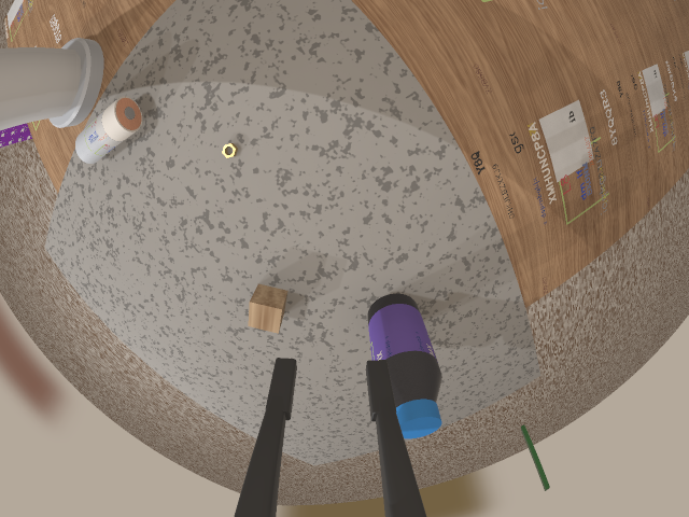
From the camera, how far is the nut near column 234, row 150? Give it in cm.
16.8 cm
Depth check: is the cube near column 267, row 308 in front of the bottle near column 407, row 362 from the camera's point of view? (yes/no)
no
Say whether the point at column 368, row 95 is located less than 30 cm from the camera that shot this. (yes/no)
yes
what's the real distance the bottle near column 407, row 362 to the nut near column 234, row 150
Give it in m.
0.185 m
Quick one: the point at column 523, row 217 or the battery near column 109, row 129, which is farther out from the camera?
the point at column 523, row 217
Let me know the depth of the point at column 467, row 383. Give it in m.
0.296 m
